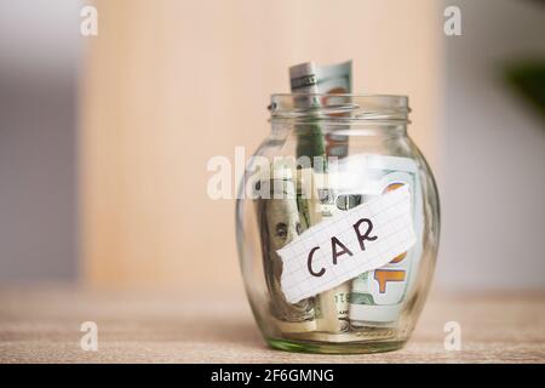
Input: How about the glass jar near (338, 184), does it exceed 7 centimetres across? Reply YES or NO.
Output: YES
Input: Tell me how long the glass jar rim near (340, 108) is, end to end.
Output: About 8.0 centimetres
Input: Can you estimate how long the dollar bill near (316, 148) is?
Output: About 15.2 centimetres
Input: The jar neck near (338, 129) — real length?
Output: About 7.8 centimetres
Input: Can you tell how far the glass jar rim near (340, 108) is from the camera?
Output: About 70.5 centimetres
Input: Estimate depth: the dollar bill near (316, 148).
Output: About 70.2 centimetres
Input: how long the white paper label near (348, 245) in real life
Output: About 8.1 centimetres
